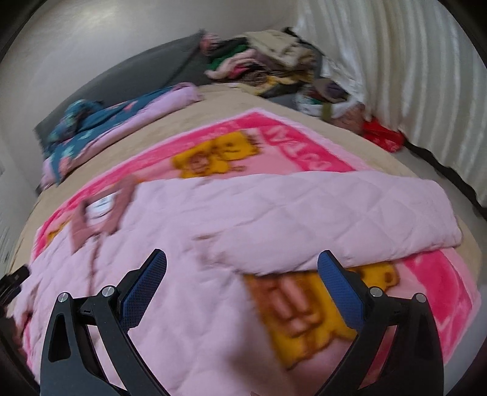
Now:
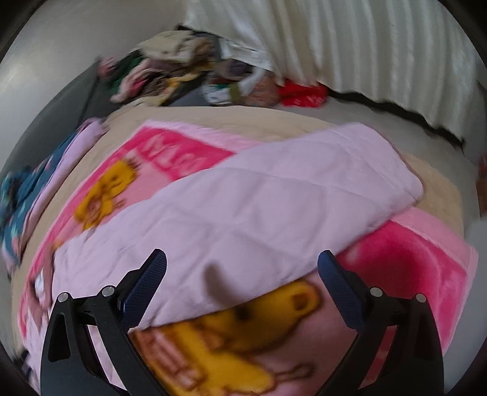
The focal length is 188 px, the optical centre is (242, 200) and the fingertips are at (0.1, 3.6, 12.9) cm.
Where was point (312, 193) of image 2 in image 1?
[409, 214]
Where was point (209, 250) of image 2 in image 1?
[353, 224]
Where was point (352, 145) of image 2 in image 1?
[428, 195]
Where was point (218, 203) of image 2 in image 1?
[356, 198]
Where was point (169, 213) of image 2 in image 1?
[318, 192]
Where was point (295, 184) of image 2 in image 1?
[400, 205]
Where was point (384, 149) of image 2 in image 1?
[446, 205]
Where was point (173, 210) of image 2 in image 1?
[322, 192]
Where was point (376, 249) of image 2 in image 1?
[429, 262]
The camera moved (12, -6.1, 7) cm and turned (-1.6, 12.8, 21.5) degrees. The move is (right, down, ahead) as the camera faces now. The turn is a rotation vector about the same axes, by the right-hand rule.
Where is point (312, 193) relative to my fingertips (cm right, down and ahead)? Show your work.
Same point in image 1: (409, 214)
Lens distortion: too large to triangulate
Depth: about 17.3 cm
Right of the camera: about 6.8 cm
Down from the camera: about -0.6 cm
From the fingertips = (right, down, depth) - fingertips = (6.8, -0.6, 17.3) - (0.1, 3.6, 12.9) = (6.7, -4.2, 4.4) cm
Between the fingers? no
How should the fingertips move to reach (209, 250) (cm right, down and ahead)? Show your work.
Same point in image 1: (353, 224)
Lens distortion: too large to triangulate
Depth: about 15.3 cm
Right of the camera: about -2.8 cm
Down from the camera: about 4.2 cm
From the fingertips = (right, down, depth) - fingertips = (-2.8, 4.2, 15.3) - (0.1, 3.6, 12.9) = (-2.9, 0.6, 2.4) cm
Between the fingers? no
